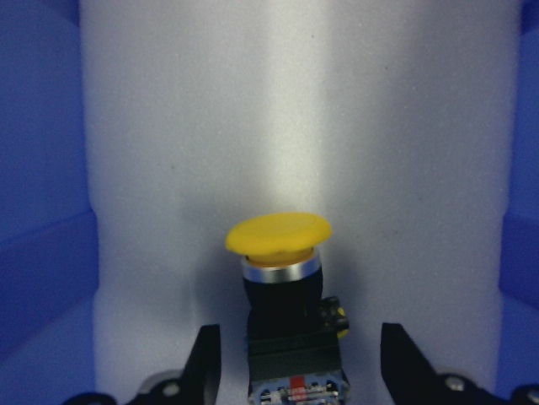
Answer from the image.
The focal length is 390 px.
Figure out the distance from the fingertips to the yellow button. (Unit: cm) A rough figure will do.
5 cm

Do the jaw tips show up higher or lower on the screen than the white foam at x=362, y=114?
lower

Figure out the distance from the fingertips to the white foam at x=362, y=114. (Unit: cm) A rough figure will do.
10 cm

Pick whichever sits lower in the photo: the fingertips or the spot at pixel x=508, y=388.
the spot at pixel x=508, y=388

